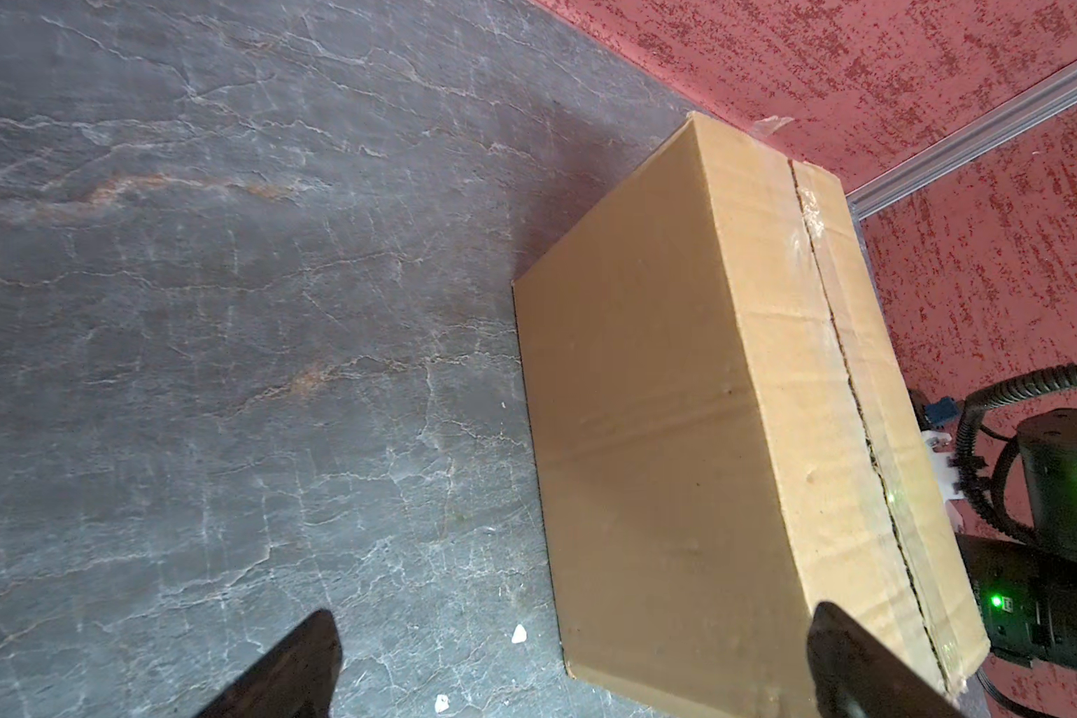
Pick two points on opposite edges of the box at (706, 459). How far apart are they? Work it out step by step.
True span ≈ 20.1 cm
Opposite edges: (543, 512), (907, 396)
Span in pixels = √((907 - 543)² + (512 - 396)²) = 382 px
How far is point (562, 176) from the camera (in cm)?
38.3
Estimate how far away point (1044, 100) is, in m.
0.591
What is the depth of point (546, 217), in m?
0.361
